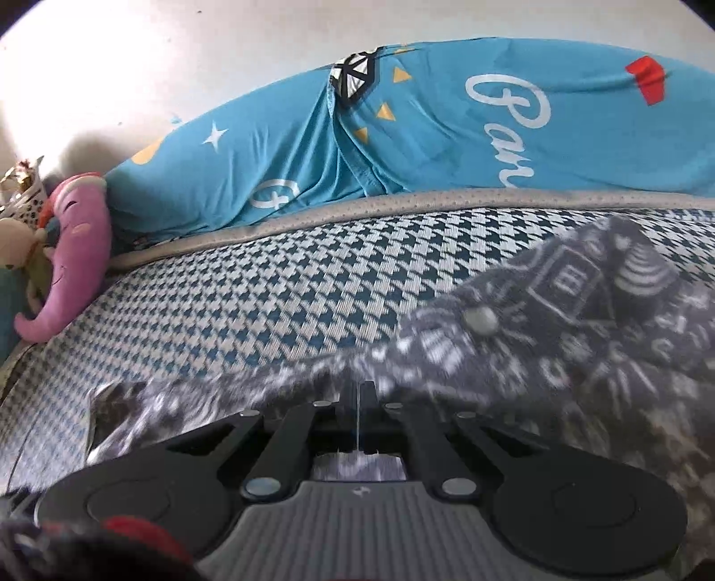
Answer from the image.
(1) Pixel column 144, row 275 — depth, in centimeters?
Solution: 42.8
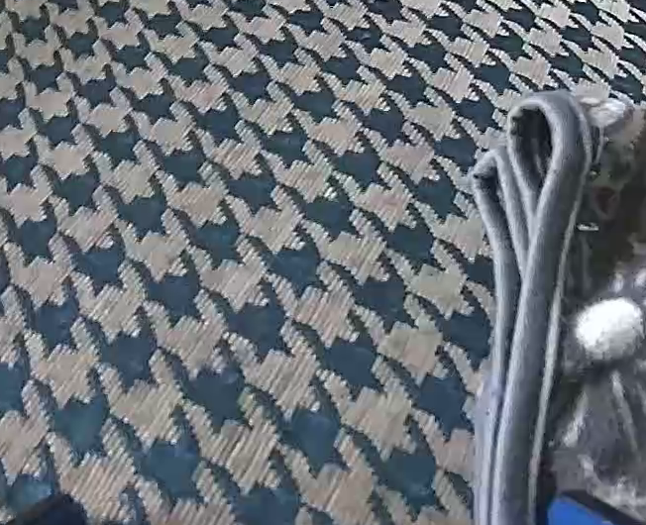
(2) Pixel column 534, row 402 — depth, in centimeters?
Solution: 14.4
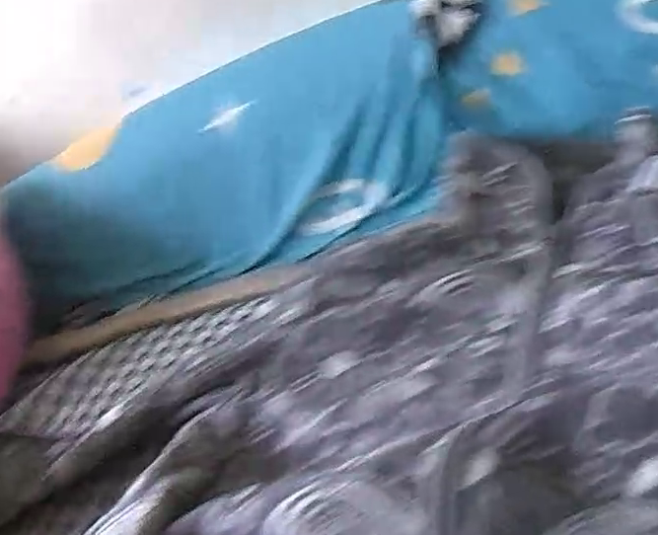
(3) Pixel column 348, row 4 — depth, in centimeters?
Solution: 59.9
